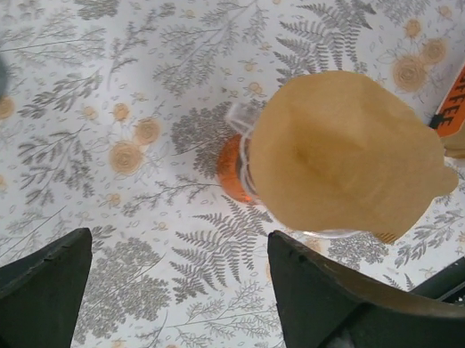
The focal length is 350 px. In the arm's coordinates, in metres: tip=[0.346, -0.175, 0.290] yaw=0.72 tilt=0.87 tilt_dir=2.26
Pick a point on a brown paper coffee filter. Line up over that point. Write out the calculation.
Brown paper coffee filter: pixel (386, 157)
Going straight down, the gripper lands at: (172, 207)
Gap right in the image ≈ 0.127 m
Gap up in the image ≈ 0.042 m
Image right, in the arm's axes = (cos(yaw), sin(yaw)) = (cos(0.72), sin(0.72)) = (0.752, 0.659)
Image up, in the arm's axes = (-sin(yaw), cos(yaw)) = (-0.659, 0.752)
Move = gap right × image right + gap up × image up = 0.127 × (0.752, 0.659) + 0.042 × (-0.659, 0.752) = (0.068, 0.115) m
Target = tip + move = (0.346, -0.175) + (0.068, 0.115) = (0.414, -0.060) m
Distance to move = √(0.068² + 0.115²) = 0.134 m
Lined up before moving (within 0.02 m)? 0.134 ≥ 0.02, so no
